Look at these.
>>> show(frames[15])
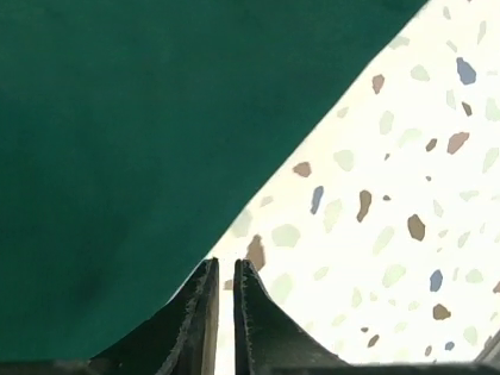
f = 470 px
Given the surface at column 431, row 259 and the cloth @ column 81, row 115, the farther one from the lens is the surface at column 431, row 259.
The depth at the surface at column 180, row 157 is 21.6 cm.
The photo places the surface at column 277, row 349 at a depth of 7.9 cm.
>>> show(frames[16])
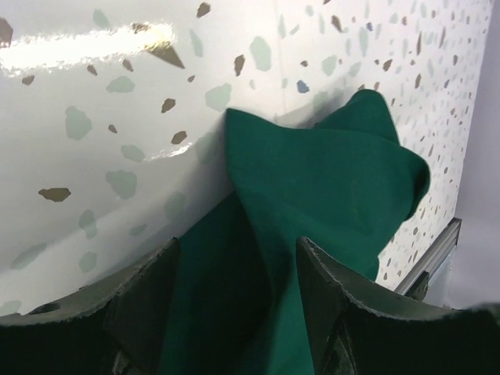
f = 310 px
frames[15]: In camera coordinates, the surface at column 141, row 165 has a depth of 20.9 cm.
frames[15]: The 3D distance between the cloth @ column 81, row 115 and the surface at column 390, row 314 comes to 22.5 cm.
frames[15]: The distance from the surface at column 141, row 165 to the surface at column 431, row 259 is 20.4 cm.
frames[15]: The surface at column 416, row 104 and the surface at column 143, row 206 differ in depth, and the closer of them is the surface at column 143, row 206.
